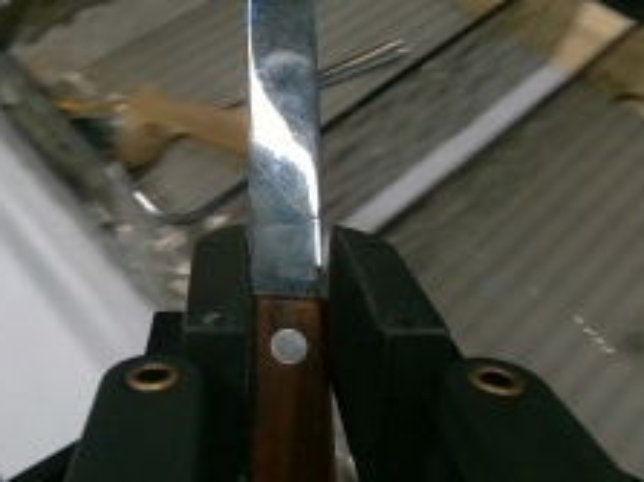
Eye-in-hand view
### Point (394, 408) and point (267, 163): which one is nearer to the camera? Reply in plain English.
It's point (394, 408).

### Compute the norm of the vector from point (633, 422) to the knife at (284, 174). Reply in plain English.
Roughly 19.6 centimetres in a straight line.

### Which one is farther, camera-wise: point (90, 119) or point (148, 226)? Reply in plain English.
Point (90, 119) is deeper.

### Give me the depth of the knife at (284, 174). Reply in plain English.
9.9 centimetres from the camera.

